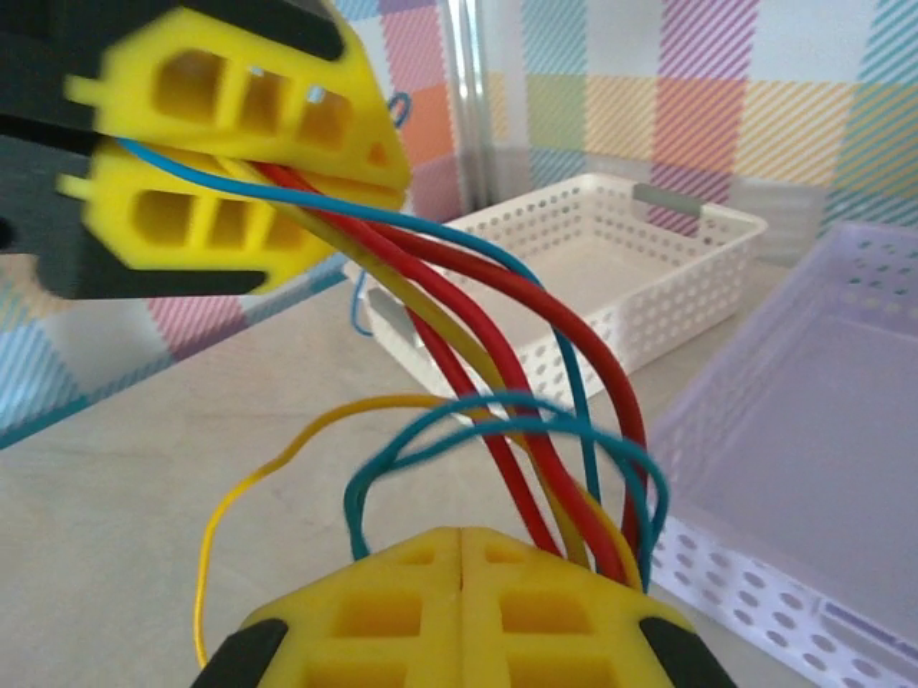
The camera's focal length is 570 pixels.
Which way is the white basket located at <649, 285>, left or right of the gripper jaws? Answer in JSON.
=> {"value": "right"}
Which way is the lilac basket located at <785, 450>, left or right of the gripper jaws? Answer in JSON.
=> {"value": "right"}
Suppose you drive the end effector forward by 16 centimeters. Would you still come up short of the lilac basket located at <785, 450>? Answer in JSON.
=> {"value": true}
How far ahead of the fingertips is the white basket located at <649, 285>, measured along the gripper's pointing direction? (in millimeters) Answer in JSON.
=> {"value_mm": 302}
